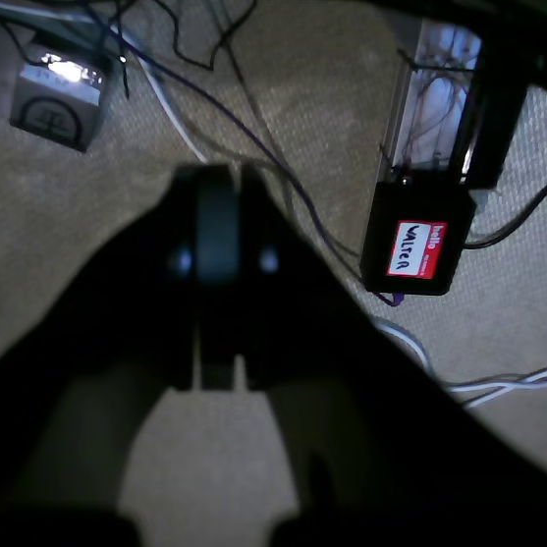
| gripper opening for the labelled black box (metres) | 0.105 |
